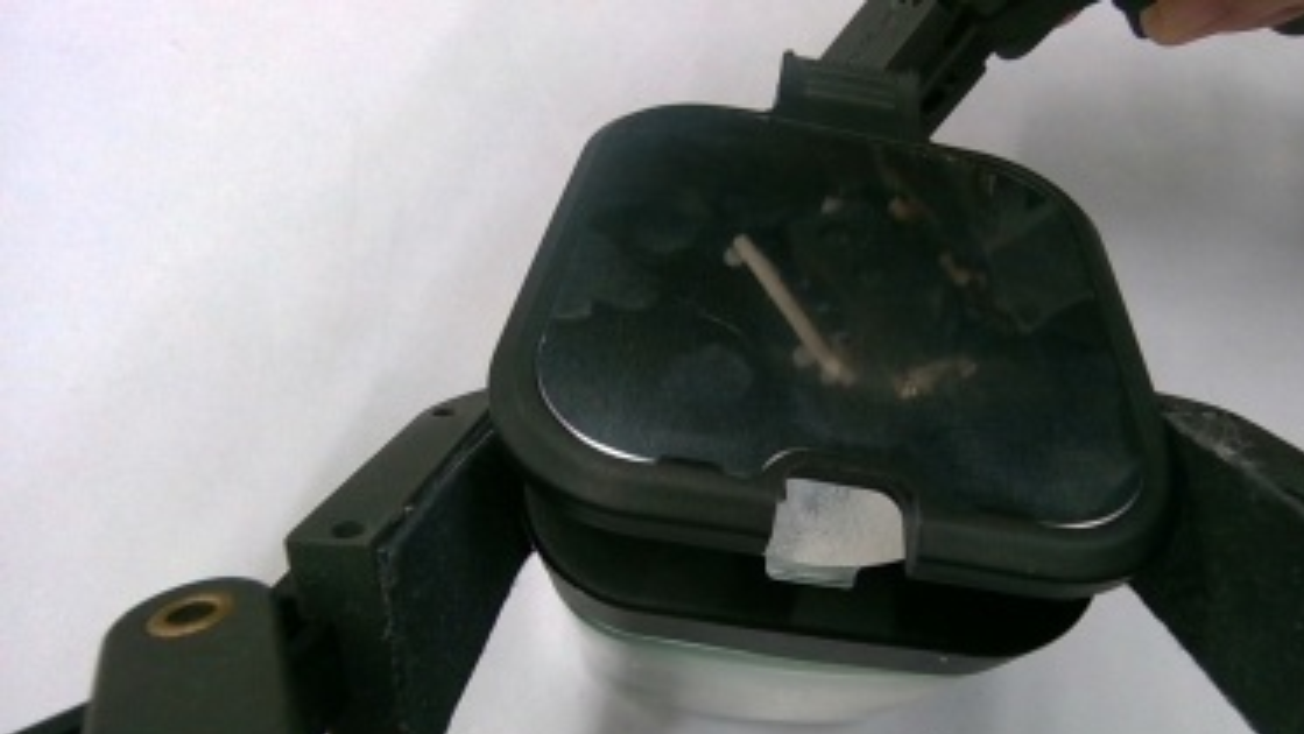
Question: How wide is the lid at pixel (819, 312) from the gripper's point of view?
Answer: 7.1 cm

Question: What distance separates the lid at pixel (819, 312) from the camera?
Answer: 8.6 cm

